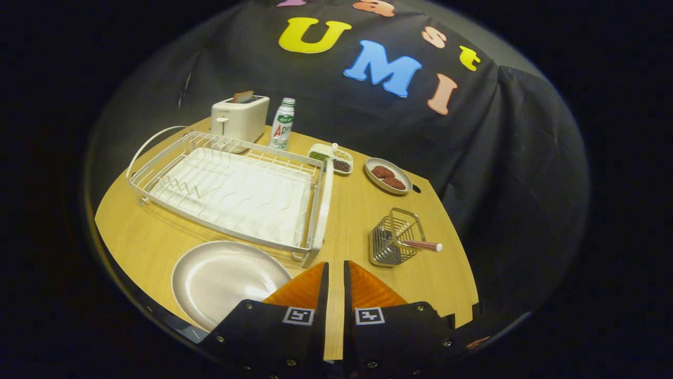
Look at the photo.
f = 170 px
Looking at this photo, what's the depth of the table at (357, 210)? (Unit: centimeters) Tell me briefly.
Along the camera's viewing axis, the table at (357, 210) is 42.7 cm out.
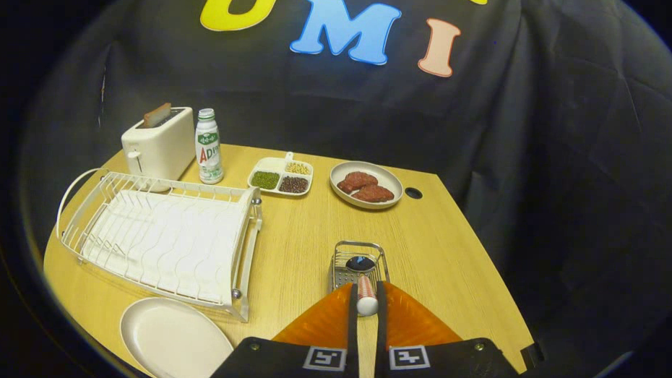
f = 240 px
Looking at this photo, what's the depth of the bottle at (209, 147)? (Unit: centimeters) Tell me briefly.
Along the camera's viewing axis, the bottle at (209, 147) is 46.9 cm out.
